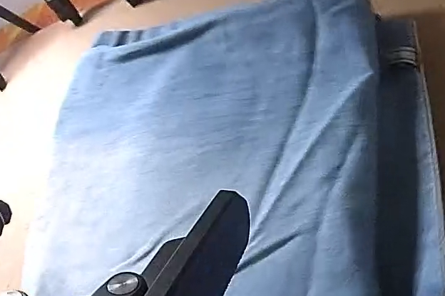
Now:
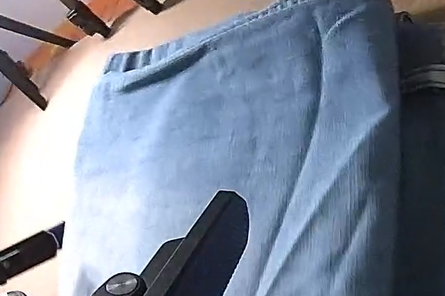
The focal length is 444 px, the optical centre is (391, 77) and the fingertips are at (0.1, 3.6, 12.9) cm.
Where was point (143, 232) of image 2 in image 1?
[140, 177]
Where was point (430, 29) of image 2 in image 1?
[399, 24]
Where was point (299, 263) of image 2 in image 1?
[301, 178]
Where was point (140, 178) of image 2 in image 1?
[136, 132]
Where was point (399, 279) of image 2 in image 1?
[382, 193]
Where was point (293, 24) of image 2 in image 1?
[295, 9]
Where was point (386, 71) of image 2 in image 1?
[370, 47]
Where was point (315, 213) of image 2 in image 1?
[313, 143]
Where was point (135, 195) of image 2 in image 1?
[130, 147]
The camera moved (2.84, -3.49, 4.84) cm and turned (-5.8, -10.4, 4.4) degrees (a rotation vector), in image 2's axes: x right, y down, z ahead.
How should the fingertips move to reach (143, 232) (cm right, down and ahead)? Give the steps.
In image 1: (140, 177)
Lens distortion: significant, but it mostly cancels in the depth
Corrected for the turn = (140, 177) rotated by (5.8, 10.4, -4.4) degrees = (247, 139)
Shift in x = 247 - 143 = 104 px
Pixels from centre = 247 - 391 = -144 px
Depth = (focal length · move right - pixels from centre · move ahead) / shift = (444 · 2.84 - (-144) · 4.84) / 104 = (1260.96 - (-696.96)) / 104 = 1957.92 / 104 = 18.8 cm
Right of the camera ≈ -12.5 cm
Down from the camera ≈ 7.8 cm
Offset = (right, down, depth) - fingertips = (-12.5, 7.8, 18.8) - (0.1, 3.6, 12.9) = (-12.6, 4.2, 5.9) cm
Would closing now pinch that exact spot? no
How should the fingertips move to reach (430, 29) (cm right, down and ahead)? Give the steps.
In image 1: (399, 24)
Lens distortion: small
Corrected for the turn = (399, 24) rotated by (5.8, 10.4, -4.4) degrees = (476, -28)
Shift in y = -28 - 29 = -57 px
Pixels from centre = -28 - 77 = -105 px
Depth = (focal length · move down - pixels from centre · move ahead) / shift = (444 · (-3.49) - (-105) · 4.84) / (-57) = (-1549.56 - (-508.2)) / (-57) = -1041.36 / (-57) = 18.3 cm
Right of the camera = (x - centre x) · depth / focal length = (430 - 391) · 18.3 / 444 = 1.6 cm
Down from the camera = (y - centre y) · depth / focal length = (29 - 77) · 18.3 / 444 = -2.0 cm
Offset = (right, down, depth) - fingertips = (1.6, -2.0, 18.3) - (0.1, 3.6, 12.9) = (1.5, -5.6, 5.4) cm
Would closing now pinch that exact spot? no
